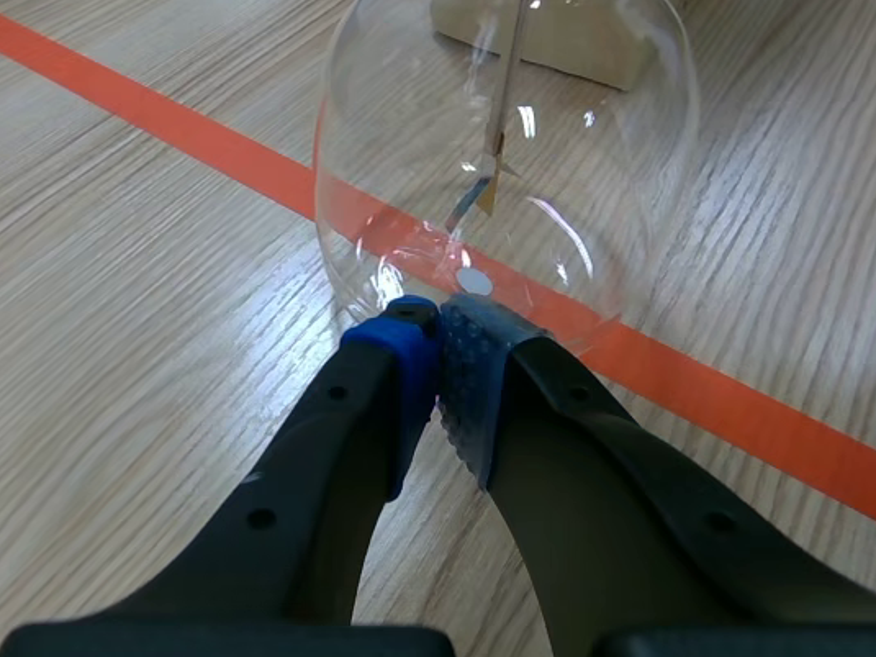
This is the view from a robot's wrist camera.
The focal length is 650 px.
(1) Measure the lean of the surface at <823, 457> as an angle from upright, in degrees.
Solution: 89°
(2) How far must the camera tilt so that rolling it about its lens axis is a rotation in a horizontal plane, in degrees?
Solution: 34°
